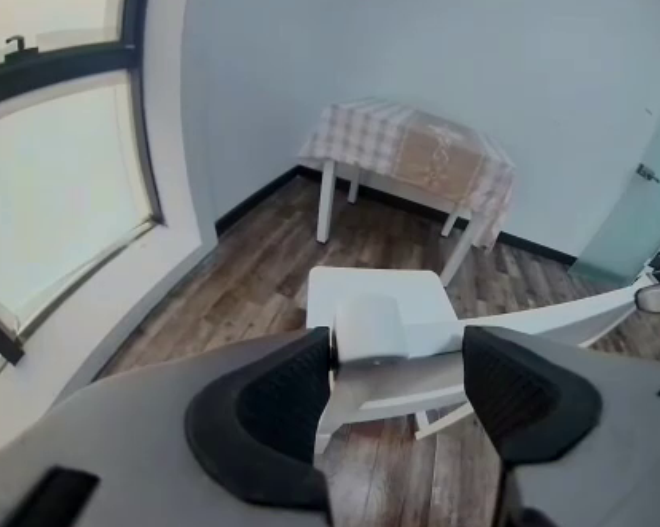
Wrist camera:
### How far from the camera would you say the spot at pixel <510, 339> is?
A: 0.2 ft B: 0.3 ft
A

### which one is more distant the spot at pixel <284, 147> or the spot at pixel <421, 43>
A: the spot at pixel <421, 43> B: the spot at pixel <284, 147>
B

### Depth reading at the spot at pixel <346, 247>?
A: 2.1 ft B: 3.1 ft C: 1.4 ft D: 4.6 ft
D

